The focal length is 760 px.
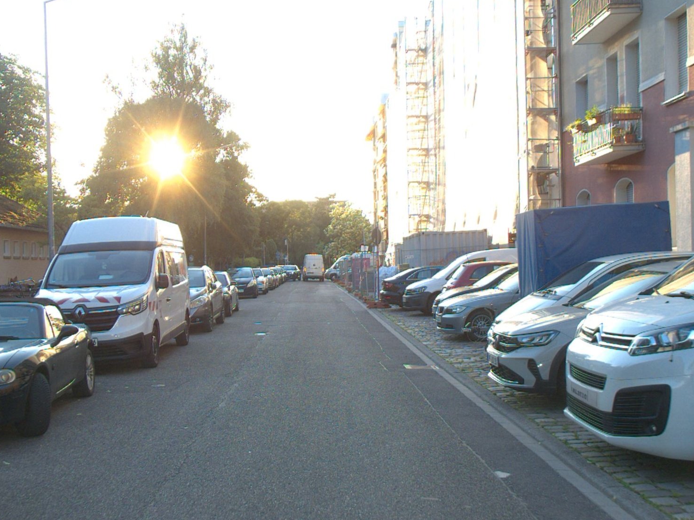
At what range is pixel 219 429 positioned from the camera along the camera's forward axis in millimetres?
7205

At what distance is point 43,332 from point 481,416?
16.6 feet

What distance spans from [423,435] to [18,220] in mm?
36206

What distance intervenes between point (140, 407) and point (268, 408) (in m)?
1.47

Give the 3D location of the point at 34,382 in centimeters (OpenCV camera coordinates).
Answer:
(-285, 106, 682)

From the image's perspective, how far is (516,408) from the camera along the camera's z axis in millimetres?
8467

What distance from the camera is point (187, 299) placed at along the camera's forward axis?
15.3 metres

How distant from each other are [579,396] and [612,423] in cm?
58

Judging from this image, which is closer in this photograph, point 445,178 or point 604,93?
point 604,93

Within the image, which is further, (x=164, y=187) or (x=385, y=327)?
(x=164, y=187)

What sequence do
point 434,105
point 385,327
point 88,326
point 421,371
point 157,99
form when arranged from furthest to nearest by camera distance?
point 434,105 → point 157,99 → point 385,327 → point 421,371 → point 88,326

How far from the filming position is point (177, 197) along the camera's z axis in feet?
137

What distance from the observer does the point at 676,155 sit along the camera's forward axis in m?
18.4

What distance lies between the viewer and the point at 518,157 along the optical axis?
90.6ft

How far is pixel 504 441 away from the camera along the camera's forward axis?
7028mm

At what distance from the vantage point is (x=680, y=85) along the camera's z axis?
1940 cm

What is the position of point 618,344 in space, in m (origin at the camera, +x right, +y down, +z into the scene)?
(2.07, 0.61, 5.86)

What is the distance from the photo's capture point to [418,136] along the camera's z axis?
48.6m

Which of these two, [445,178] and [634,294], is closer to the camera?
[634,294]

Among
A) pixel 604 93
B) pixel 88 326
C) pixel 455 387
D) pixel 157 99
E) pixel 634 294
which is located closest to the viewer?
pixel 634 294

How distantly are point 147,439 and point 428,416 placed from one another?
9.82 feet

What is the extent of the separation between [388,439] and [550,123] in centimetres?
2349

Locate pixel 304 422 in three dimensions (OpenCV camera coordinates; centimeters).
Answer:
(-43, 156, 758)
